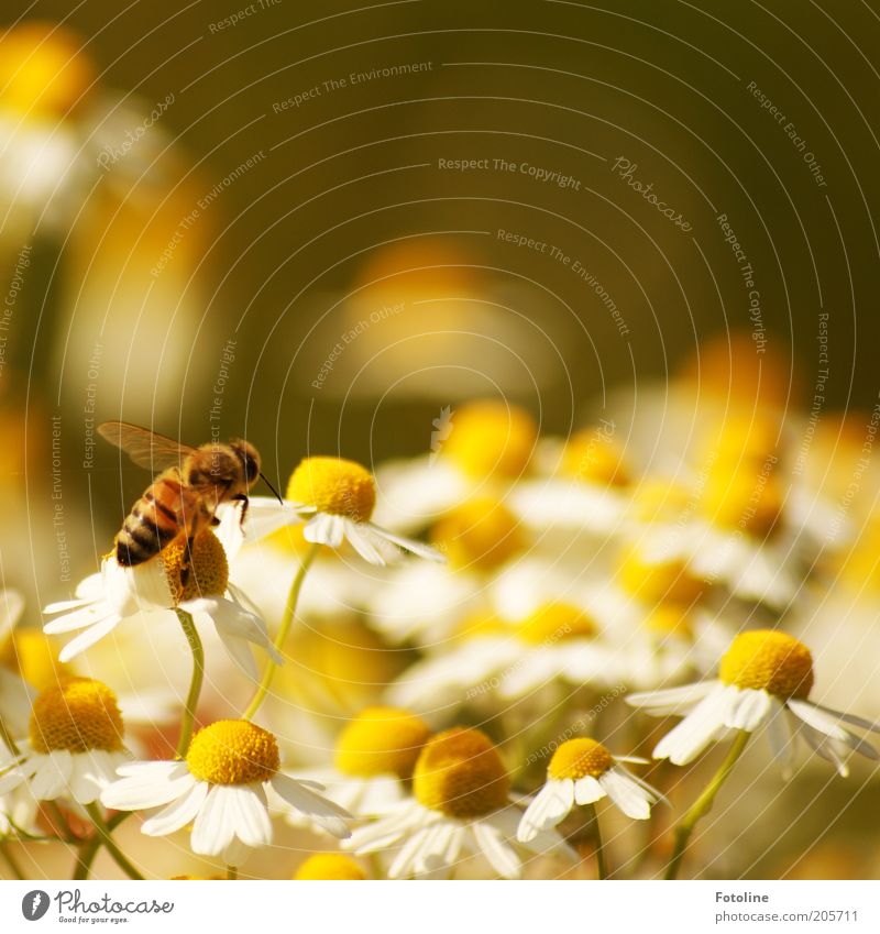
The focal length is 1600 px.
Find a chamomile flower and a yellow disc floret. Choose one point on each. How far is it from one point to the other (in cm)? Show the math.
Chamomile flower: at (220, 792), depth ~ 12.6 cm
Yellow disc floret: at (461, 775), depth ~ 13.2 cm
Offset across the image ~ 1.9 cm
Depth offset = 13.2 - 12.6 = 0.6 cm
Total distance = sqrt(offset across the image**2 + depth offset**2) = sqrt(1.9**2 + 0.6**2) = 2.0 cm
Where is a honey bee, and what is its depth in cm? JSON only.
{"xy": [179, 487], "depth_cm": 13.2}
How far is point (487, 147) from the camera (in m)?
0.18
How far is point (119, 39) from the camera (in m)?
0.17
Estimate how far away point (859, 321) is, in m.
0.17
